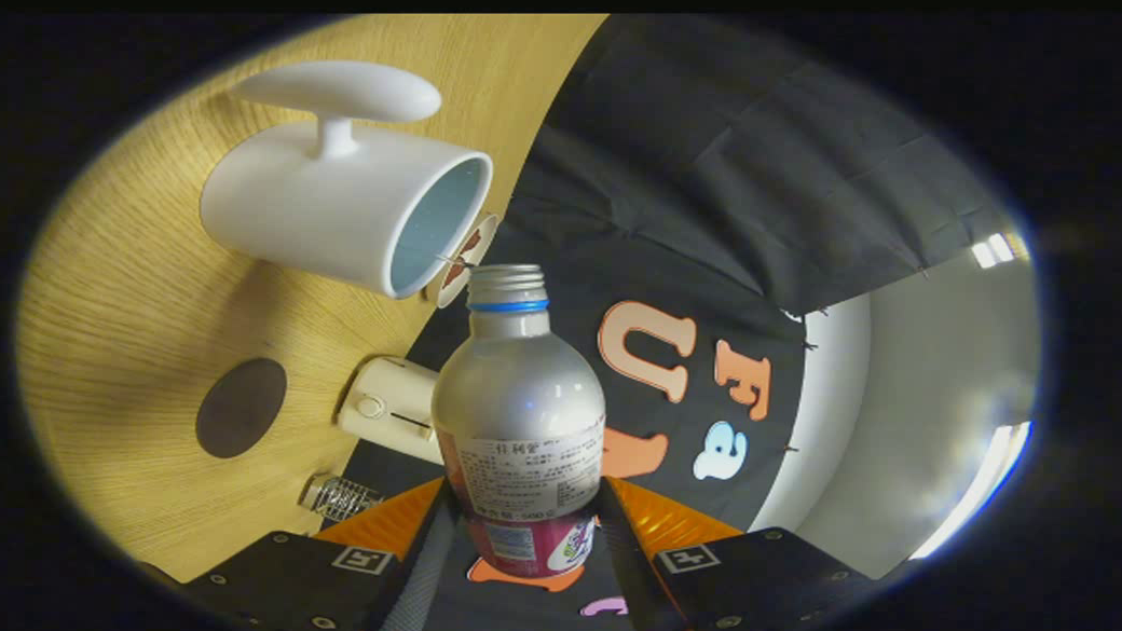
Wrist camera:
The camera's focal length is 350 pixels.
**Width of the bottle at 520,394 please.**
58 mm

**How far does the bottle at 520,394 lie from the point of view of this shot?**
104 mm

